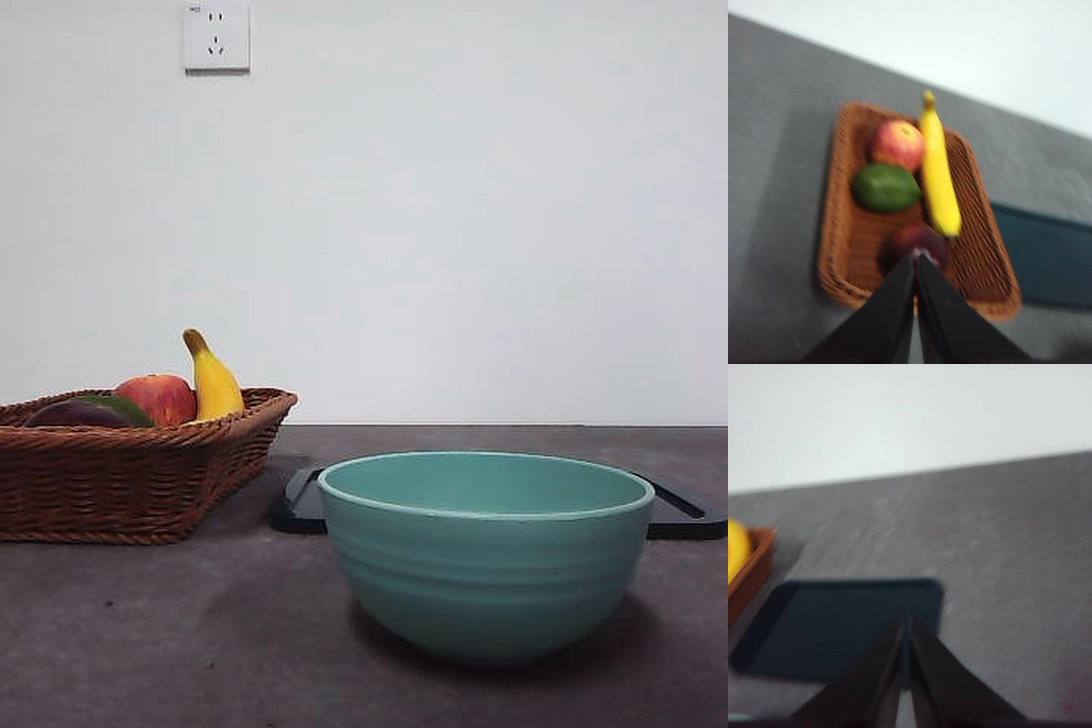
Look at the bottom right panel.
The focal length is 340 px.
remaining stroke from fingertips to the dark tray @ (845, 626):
278 mm.
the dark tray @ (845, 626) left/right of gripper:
Left.
